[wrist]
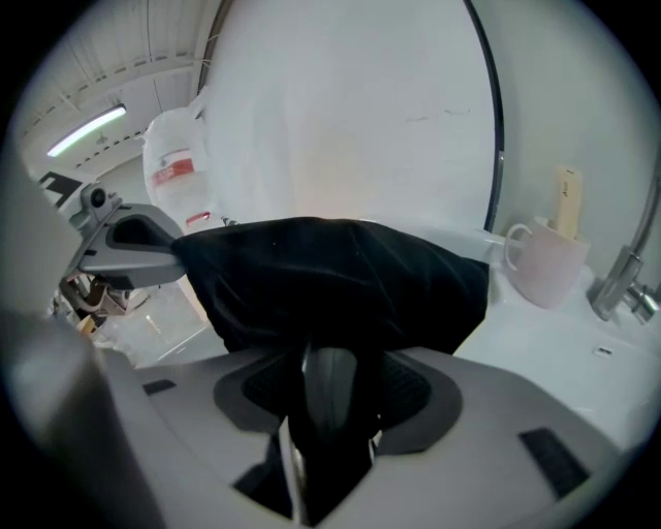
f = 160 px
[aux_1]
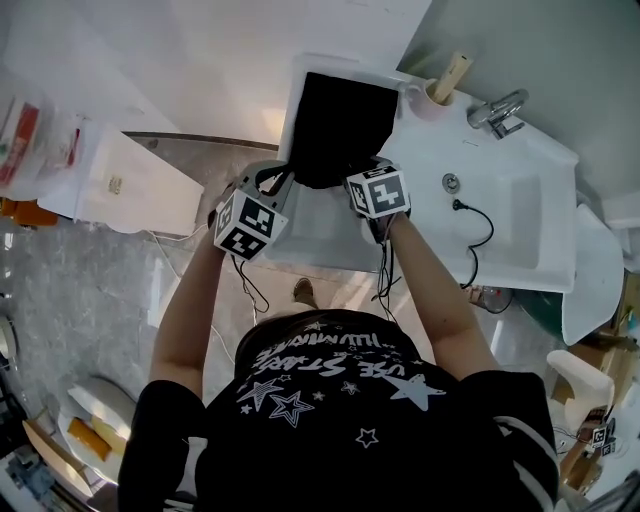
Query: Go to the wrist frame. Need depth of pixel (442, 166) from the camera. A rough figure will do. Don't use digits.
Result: eight inches
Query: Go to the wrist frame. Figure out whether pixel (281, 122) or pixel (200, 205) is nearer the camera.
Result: pixel (281, 122)
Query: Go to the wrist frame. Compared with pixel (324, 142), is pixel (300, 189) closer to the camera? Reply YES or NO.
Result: NO
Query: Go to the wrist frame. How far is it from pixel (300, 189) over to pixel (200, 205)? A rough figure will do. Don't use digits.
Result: seventeen inches
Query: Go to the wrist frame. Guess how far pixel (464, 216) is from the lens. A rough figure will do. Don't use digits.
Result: nine inches
